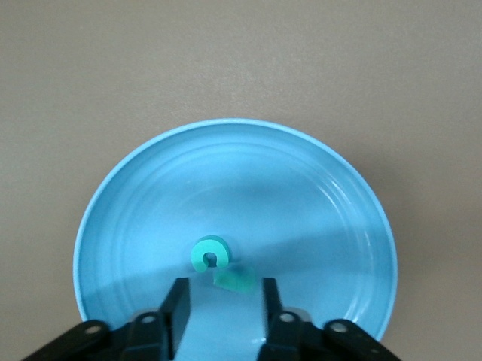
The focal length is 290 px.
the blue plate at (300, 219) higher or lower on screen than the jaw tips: higher
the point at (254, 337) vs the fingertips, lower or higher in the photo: lower
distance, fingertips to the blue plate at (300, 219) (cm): 6.6
